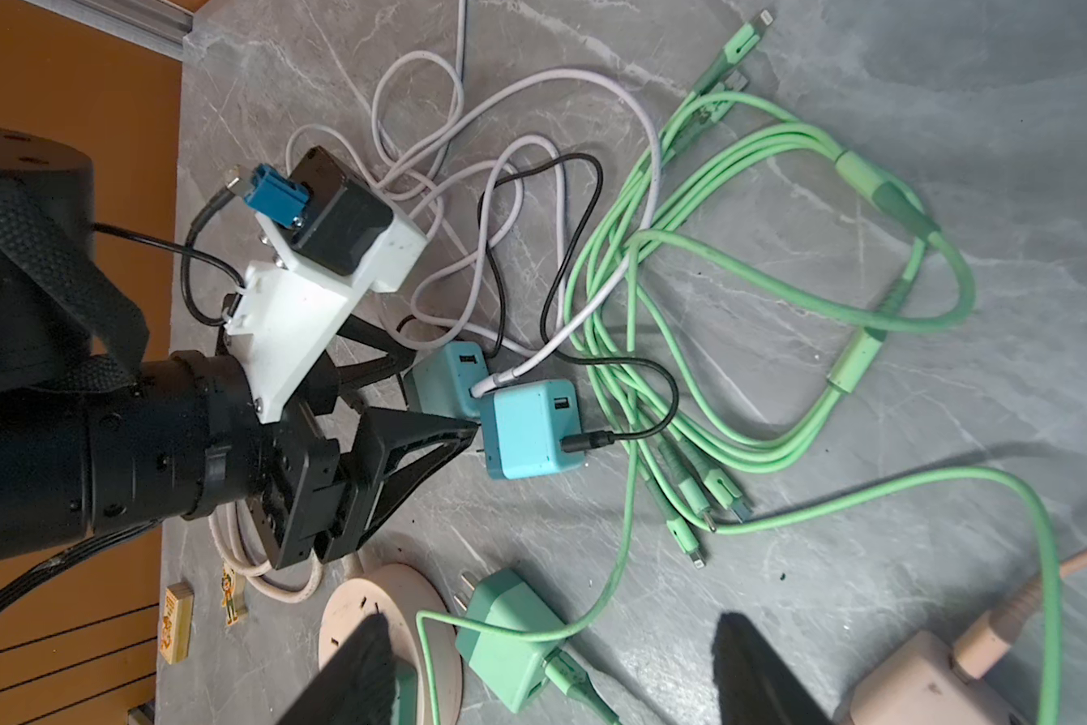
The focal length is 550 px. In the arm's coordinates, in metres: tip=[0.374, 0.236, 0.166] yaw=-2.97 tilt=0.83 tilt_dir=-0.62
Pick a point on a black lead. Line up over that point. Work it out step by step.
Black lead: at (588, 439)
Spot straight below the gripper: (781, 492)
Error right in the picture ~ -0.073 m
Error up in the picture ~ 0.017 m
Picture right, in the arm's axes = (cos(yaw), sin(yaw)) = (cos(-2.97), sin(-2.97)) = (-0.985, -0.171)
Picture up, in the arm's axes = (-sin(yaw), cos(yaw)) = (0.171, -0.985)
Move = error right * picture right + error up * picture up = -0.073 * (-0.985, -0.171) + 0.017 * (0.171, -0.985) = (0.075, -0.004) m
Target = tip + move = (0.374, 0.236) + (0.075, -0.004) = (0.449, 0.232) m
Length of the move = sqrt(0.075**2 + (-0.004)**2) = 0.075 m
Already lined up (within 0.02 m)? 0.075 >= 0.02, so no
